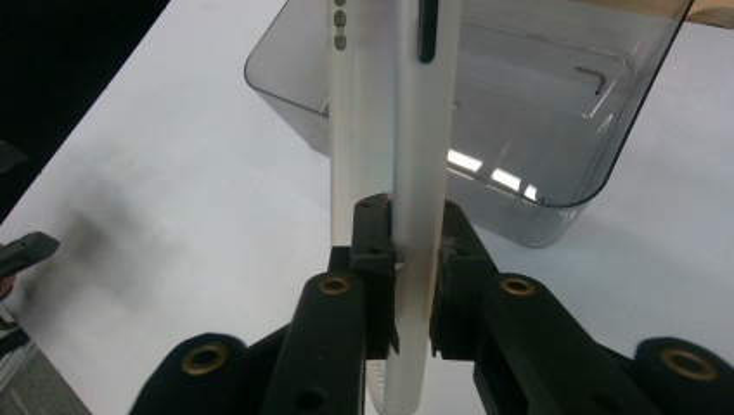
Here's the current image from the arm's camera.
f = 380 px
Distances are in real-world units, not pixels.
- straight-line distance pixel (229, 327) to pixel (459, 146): 23.7 cm.
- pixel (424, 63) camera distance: 6.3 cm.
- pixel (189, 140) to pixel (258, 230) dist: 14.0 cm.
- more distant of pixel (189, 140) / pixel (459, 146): Pixel (189, 140).
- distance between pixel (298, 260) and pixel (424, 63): 26.3 cm.
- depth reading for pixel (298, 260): 30.8 cm.
